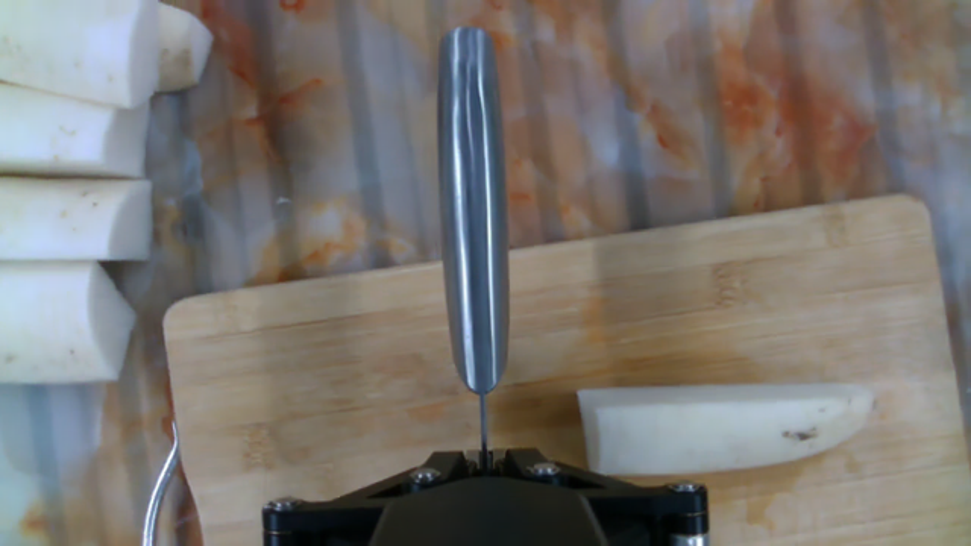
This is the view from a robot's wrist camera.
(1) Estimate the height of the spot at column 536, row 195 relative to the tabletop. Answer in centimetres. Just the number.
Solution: 0.0
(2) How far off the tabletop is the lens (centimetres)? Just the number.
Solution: 31.4
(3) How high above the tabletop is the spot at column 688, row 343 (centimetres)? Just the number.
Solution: 1.7
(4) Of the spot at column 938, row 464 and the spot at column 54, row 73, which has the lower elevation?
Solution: spot at column 938, row 464
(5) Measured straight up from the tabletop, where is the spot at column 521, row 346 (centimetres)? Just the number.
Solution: 1.7
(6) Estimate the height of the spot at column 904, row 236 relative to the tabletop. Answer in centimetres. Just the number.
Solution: 1.6
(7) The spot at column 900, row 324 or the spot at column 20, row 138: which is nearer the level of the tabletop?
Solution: spot at column 900, row 324
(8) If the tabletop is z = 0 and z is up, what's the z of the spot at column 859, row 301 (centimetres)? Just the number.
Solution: 1.7
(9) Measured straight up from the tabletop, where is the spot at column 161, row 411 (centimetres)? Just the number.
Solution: 0.0
